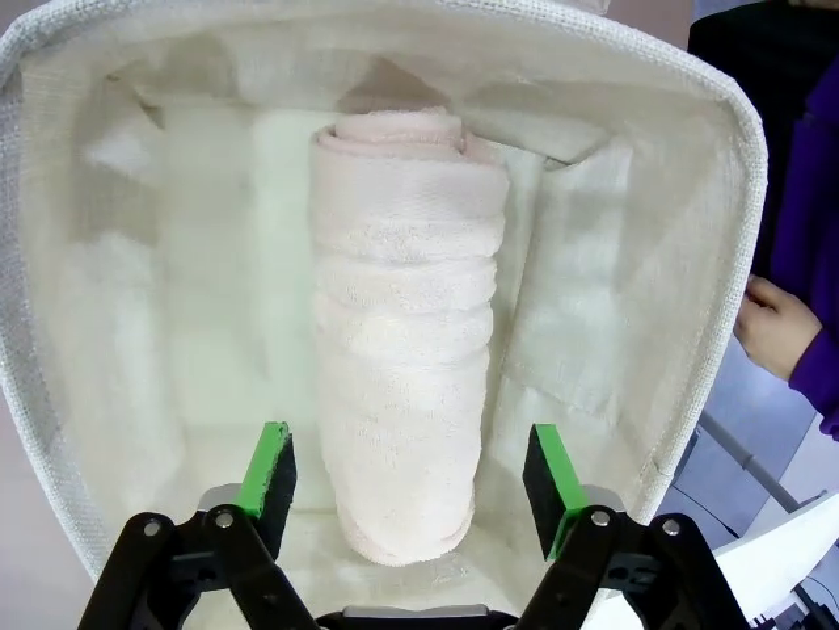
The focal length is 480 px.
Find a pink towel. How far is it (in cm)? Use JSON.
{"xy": [408, 330], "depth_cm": 17.5}
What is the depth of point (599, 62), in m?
0.11
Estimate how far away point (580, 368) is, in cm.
21.8
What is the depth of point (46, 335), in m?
0.11
